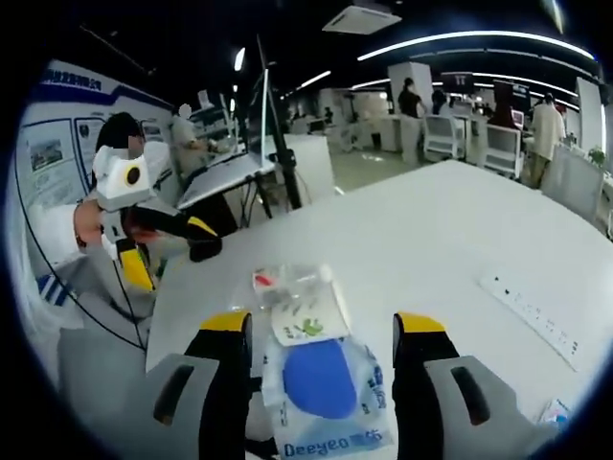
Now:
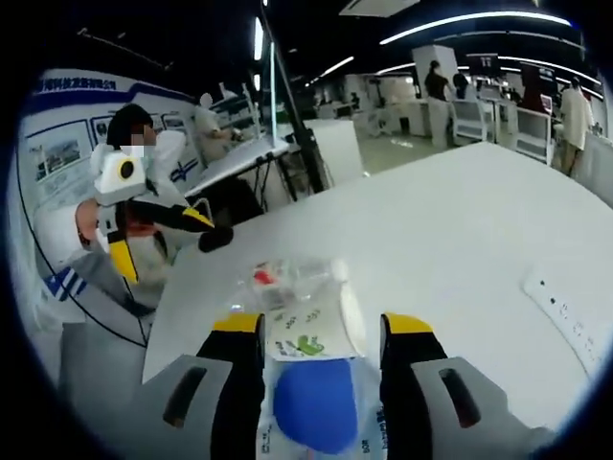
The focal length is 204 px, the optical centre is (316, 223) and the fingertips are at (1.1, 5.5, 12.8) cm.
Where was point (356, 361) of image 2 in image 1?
[346, 341]
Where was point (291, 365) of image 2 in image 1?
[295, 349]
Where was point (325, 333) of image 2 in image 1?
[322, 316]
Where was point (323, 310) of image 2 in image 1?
[319, 299]
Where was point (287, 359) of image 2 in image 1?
[292, 343]
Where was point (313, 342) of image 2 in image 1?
[315, 323]
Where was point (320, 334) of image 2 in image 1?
[319, 317]
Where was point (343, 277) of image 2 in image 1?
[328, 278]
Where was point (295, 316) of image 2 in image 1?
[299, 305]
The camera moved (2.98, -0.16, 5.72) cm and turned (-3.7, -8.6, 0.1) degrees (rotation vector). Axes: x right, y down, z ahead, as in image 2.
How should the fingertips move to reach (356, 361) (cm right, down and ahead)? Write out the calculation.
In image 1: (346, 341)
Lens distortion: too large to triangulate
Depth by eye ≈ 16.1 cm
Right of the camera ≈ 3.9 cm
Down from the camera ≈ 13.4 cm
Offset = (right, down, depth) − fingertips = (3.9, 13.4, 16.1) − (1.1, 5.5, 12.8) = (2.8, 7.9, 3.3) cm
Between the fingers? no
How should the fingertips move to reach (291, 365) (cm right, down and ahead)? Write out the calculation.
In image 1: (295, 349)
Lens distortion: large, but it mostly cancels out here
Corrected for the turn = (295, 349) rotated by (3.7, 8.6, -0.1) degrees = (326, 331)
Disparity in x = 326 − 291 = 35 px
Pixels from centre = 326 − 316 = 10 px
Depth = (focal length × move right − pixels from centre × move ahead) ÷ disparity = (204 × 2.98 − 10 × 5.72) ÷ 35 = (607.92 − 57.2) ÷ 35 = 550.72 ÷ 35 = 15.7 cm
Right of the camera ≈ -2.4 cm
Down from the camera ≈ 13.5 cm
Offset = (right, down, depth) − fingertips = (-2.4, 13.5, 15.7) − (1.1, 5.5, 12.8) = (-3.5, 8.0, 2.9) cm
Between the fingers? no
